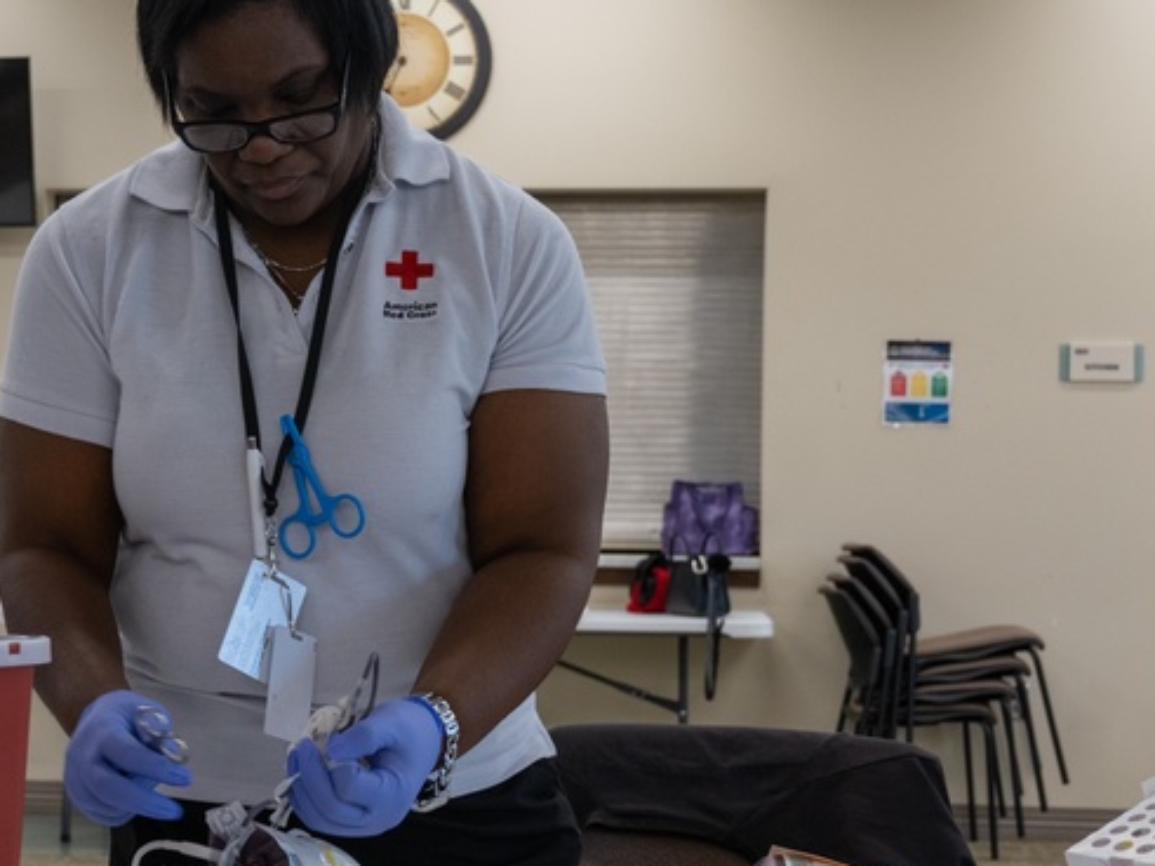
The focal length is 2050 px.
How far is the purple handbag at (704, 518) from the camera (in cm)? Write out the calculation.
Edges: (662, 518), (758, 518)
Real size ≈ 29.3 cm
Size in the image = 758 − 662 = 96 px
Distance from the camera = focal length × real size ÷ size in the image = 2050 × 29.3 ÷ 96 = 625.7 cm
